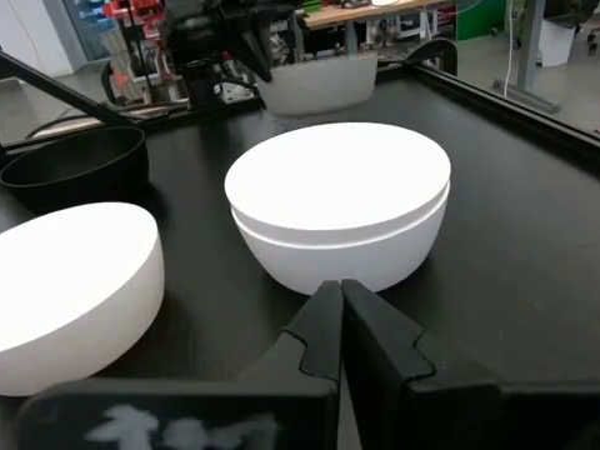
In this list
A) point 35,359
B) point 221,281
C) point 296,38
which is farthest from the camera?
point 296,38

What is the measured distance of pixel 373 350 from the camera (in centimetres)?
7.4

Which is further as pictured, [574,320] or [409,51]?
[409,51]

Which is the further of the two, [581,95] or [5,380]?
[581,95]

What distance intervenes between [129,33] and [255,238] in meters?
2.32

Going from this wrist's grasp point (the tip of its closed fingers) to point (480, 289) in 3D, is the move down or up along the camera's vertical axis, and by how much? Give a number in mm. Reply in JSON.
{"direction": "down", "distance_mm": 25}

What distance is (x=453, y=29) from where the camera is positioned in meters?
3.82

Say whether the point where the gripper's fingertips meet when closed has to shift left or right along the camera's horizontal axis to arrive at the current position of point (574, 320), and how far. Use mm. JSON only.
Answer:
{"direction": "right", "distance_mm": 156}

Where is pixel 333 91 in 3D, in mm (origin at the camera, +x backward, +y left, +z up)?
(-470, -38, 154)

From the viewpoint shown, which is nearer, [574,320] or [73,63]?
[574,320]

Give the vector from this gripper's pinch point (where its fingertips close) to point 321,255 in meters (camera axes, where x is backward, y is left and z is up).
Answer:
(-0.136, -0.003, 0.000)

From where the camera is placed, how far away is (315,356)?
0.06 m

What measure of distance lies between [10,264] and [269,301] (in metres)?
0.21

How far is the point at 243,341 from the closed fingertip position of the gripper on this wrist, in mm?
179

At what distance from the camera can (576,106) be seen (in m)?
2.43

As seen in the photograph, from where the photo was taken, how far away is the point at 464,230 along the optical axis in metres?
0.33

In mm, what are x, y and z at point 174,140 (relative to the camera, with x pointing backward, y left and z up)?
(-616, 192, 128)

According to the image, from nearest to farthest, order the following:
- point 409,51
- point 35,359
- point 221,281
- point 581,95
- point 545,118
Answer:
point 35,359 → point 221,281 → point 545,118 → point 409,51 → point 581,95

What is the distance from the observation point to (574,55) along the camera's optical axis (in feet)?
10.47

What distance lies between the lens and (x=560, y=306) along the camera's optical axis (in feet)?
0.83

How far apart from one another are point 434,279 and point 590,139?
0.794 ft

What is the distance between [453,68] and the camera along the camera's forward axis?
70.8cm

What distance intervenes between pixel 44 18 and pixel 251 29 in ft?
17.15

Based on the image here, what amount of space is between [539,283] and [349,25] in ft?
7.84

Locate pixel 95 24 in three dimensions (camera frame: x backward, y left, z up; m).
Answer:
(-4.726, 2.406, 2.358)

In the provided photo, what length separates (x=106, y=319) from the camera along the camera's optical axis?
0.797 ft

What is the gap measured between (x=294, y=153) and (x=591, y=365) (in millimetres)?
248
